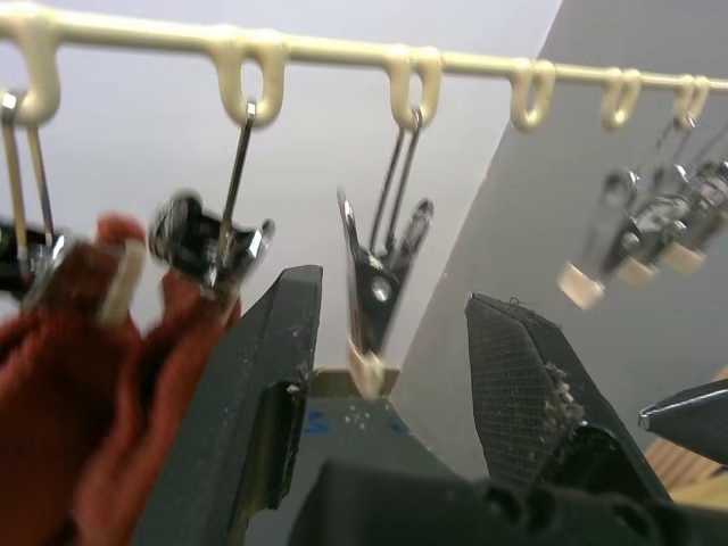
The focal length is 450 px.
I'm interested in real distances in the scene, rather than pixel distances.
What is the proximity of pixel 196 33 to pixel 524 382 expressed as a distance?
136 mm

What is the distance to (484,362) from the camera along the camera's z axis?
9.4cm

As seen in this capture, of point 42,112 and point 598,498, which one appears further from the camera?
point 42,112

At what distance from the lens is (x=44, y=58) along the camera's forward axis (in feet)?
0.397

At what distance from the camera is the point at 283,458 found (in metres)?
0.069

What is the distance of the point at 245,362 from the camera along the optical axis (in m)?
0.068

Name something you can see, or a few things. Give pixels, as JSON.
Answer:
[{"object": "free metal clip", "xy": [377, 278]}]

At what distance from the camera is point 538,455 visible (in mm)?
70

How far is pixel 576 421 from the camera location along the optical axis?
0.065 metres

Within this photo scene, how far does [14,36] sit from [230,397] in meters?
0.118

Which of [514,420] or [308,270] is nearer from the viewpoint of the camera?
[514,420]

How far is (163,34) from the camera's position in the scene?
0.446ft

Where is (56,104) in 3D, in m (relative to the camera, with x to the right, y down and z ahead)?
(-0.096, -0.052, 0.137)

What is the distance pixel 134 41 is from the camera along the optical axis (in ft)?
0.438

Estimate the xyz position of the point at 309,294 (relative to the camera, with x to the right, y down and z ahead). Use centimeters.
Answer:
(-1.1, 0.4, 8.5)

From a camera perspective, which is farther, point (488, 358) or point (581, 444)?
point (488, 358)
